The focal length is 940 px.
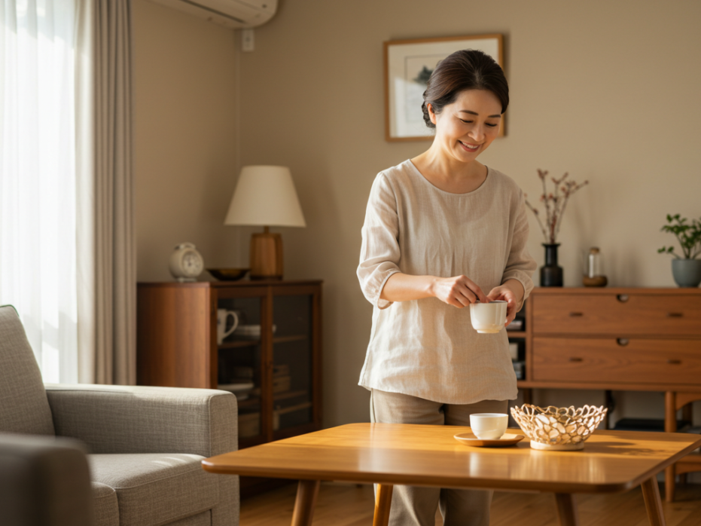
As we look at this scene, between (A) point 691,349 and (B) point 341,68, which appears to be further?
(B) point 341,68

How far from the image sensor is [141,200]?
3924 millimetres

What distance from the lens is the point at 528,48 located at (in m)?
4.17

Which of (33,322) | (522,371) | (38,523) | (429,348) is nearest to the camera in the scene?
(38,523)

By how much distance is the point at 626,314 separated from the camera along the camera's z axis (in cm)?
366

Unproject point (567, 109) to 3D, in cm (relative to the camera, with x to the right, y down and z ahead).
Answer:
(95, -67, 412)

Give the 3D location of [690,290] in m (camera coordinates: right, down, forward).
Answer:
(1.29, 0.10, 3.59)

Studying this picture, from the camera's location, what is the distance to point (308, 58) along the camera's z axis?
453 cm

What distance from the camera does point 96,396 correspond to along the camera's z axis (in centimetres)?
270

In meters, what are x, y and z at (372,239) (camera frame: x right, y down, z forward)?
(0.04, -0.05, 1.86)

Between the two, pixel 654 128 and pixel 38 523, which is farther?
pixel 654 128

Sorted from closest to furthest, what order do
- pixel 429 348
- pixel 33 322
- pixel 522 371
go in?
pixel 429 348, pixel 33 322, pixel 522 371

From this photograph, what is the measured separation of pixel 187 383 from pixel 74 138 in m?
1.00

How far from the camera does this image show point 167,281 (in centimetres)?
404

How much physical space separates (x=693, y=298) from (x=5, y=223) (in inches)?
99.2

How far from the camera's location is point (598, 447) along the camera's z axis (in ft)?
5.23

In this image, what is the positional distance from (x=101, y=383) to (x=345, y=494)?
1141mm

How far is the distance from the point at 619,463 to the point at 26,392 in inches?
71.0

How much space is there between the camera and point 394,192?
1875mm

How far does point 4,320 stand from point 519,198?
1.58 m

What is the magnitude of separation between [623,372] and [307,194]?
1.70 metres

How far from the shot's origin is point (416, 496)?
172cm

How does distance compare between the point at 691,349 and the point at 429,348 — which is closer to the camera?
the point at 429,348
